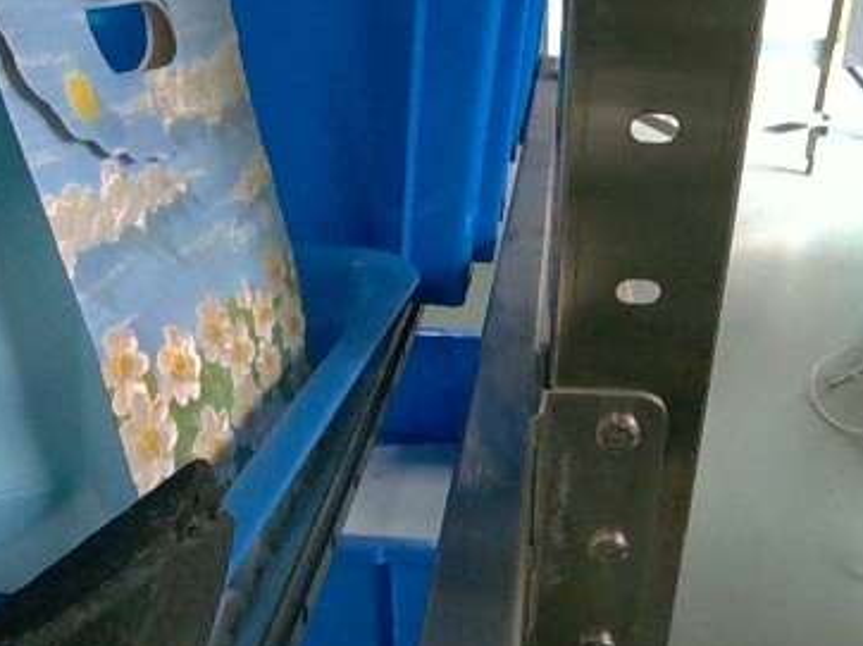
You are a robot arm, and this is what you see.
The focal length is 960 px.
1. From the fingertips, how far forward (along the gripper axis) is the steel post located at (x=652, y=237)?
approx. 15.7 cm
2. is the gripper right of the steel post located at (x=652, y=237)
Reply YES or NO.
NO
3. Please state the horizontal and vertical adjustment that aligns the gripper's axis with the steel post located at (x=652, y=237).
right by 2.0 cm, then down by 5.1 cm
